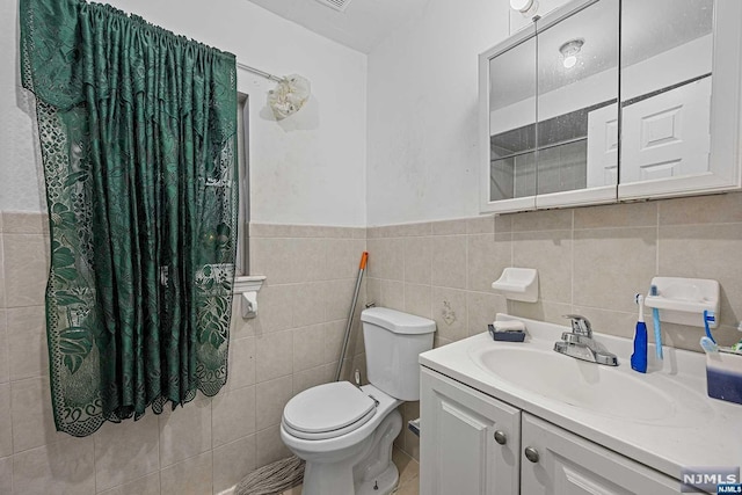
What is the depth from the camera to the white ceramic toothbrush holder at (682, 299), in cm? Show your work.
Opposite edges: (644, 298), (720, 304)
Actual size across the view ≈ 20.1 cm
Size in pixels = √((720 − 644)² + (304 − 298)²) = 76 px
Focal length ≈ 300 px
Depth = focal length × actual size / size in pixels = 300 × 20.1 / 76 = 79.3 cm
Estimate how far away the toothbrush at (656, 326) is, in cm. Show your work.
Opposite edges: (653, 284), (659, 359)
Actual size across the view ≈ 20.7 cm
Size in pixels = √((659 − 653)² + (359 − 284)²) = 75 px
Depth = focal length × actual size / size in pixels = 300 × 20.7 / 75 = 82.8 cm
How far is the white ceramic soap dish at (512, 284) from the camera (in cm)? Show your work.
Opposite edges: (491, 284), (538, 284)
Actual size across the view ≈ 17.8 cm
Size in pixels = 538 − 491 = 47 px
Depth = focal length × actual size / size in pixels = 300 × 17.8 / 47 = 113.6 cm
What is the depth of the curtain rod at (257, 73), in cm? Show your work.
Opposite edges: (236, 65), (283, 81)
Actual size across the view ≈ 24.9 cm
Size in pixels = √((283 − 236)² + (81 − 65)²) = 50 px
Depth = focal length × actual size / size in pixels = 300 × 24.9 / 50 = 149.4 cm
